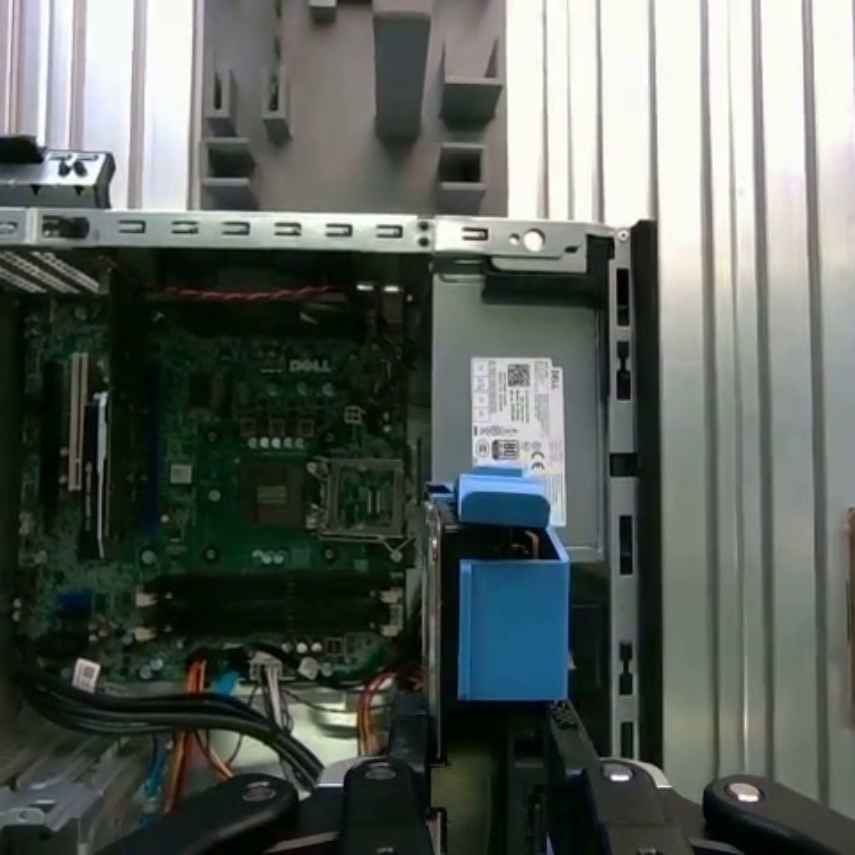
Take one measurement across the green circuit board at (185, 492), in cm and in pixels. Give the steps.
Actual size ~ 24.1 cm
Opposite edges: (22, 486), (407, 501)
Size in pixels = sqrt((407 - 22)**2 + (501 - 486)**2) = 385 px
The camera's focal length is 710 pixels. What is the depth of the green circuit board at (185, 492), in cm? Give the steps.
Depth = focal length * actual size / size in pixels = 710 * 24.1 / 385 = 44.4 cm
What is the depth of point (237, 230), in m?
0.303
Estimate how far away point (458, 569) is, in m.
0.136
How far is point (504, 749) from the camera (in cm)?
13.4
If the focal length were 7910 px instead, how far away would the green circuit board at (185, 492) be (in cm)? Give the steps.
Depth = focal length * actual size / size in pixels = 7910 * 24.1 / 385 = 495.1 cm
